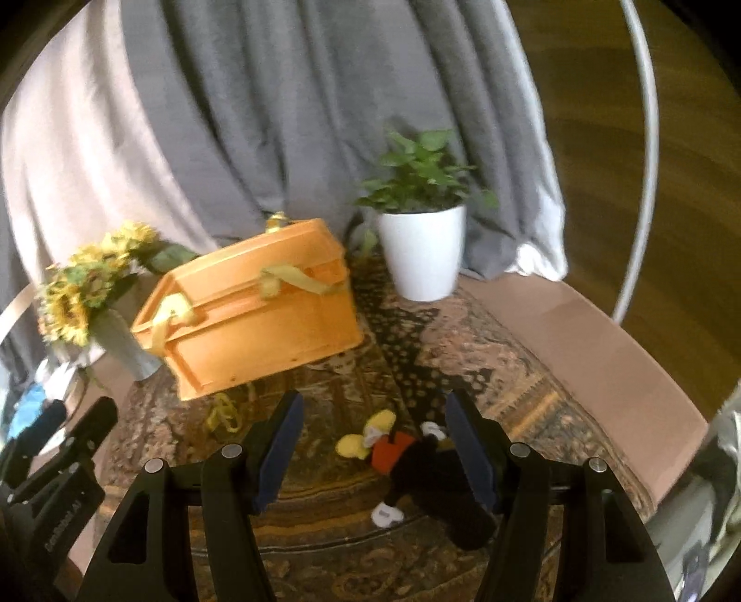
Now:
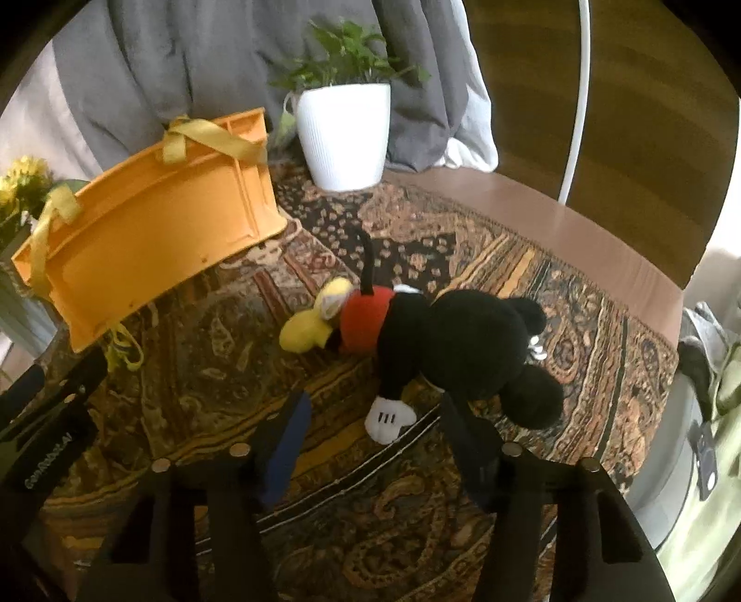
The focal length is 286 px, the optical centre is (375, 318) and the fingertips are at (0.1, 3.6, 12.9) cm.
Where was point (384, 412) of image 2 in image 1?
[383, 511]
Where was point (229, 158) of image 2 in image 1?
[314, 294]
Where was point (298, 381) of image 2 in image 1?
[342, 475]
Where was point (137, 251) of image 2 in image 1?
[241, 347]
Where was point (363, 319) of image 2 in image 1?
[386, 455]
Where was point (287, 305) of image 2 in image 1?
[349, 417]
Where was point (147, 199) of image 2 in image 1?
[248, 316]
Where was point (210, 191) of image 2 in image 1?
[300, 314]
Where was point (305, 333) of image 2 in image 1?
[351, 451]
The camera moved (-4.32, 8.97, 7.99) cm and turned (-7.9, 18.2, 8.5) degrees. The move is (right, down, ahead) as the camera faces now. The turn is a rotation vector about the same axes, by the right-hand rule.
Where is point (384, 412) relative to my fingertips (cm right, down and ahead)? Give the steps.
Same point in image 1: (383, 511)
Lens distortion: too large to triangulate
Estimated depth ≈ 14.0 cm
Right of the camera ≈ 0.5 cm
Down from the camera ≈ 4.8 cm
From the fingertips = (right, down, depth) − fingertips = (0.5, 4.8, 14.0) − (0.1, 3.6, 12.9) = (0.4, 1.2, 1.1) cm
Would the fingertips close on that exact spot? maybe
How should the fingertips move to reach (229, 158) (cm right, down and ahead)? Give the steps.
Same point in image 1: (314, 294)
Lens distortion: too large to triangulate
Estimated depth ≈ 20.5 cm
Right of the camera ≈ -13.2 cm
Down from the camera ≈ -14.6 cm
From the fingertips = (right, down, depth) − fingertips = (-13.2, -14.6, 20.5) − (0.1, 3.6, 12.9) = (-13.3, -18.2, 7.6) cm
Would the fingertips close on that exact spot? no
